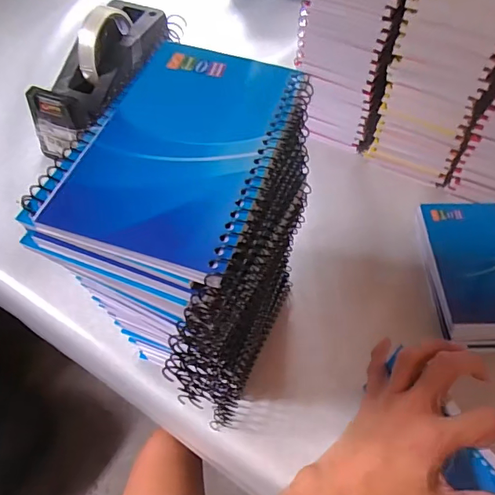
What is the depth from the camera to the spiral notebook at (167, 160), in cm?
20.8
